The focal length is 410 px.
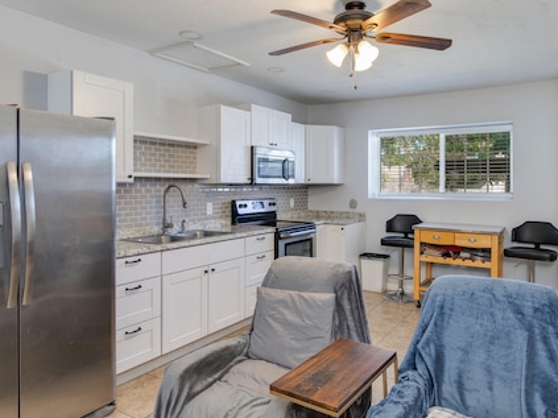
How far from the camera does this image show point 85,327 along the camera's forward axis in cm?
242

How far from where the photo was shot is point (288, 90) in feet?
15.9

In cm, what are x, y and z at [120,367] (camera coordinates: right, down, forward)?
(-104, 105, 287)

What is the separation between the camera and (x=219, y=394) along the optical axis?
1778 mm

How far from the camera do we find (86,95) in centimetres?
290

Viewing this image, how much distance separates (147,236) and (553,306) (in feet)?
9.93

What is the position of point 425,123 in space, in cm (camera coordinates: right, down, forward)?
(182, -106, 482)

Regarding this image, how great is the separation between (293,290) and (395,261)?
3372 millimetres

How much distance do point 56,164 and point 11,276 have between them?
0.59m

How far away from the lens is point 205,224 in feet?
13.7

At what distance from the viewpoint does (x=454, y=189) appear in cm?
476

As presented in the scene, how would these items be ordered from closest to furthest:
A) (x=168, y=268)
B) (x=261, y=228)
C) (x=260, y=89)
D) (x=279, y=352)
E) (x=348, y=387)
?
(x=348, y=387)
(x=279, y=352)
(x=168, y=268)
(x=261, y=228)
(x=260, y=89)

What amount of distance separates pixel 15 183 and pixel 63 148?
310 millimetres

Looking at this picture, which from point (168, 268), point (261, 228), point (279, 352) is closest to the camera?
point (279, 352)

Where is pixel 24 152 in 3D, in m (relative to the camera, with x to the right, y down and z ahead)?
(-1.24, -0.28, 2.16)

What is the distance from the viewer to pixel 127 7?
2709 mm

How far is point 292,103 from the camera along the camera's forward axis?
543 cm

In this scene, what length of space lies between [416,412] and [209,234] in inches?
107

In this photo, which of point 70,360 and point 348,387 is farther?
point 70,360

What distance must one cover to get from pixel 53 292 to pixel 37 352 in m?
0.31

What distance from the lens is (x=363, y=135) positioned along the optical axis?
17.4 feet

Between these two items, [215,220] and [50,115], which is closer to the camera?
[50,115]

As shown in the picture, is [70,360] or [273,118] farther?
[273,118]
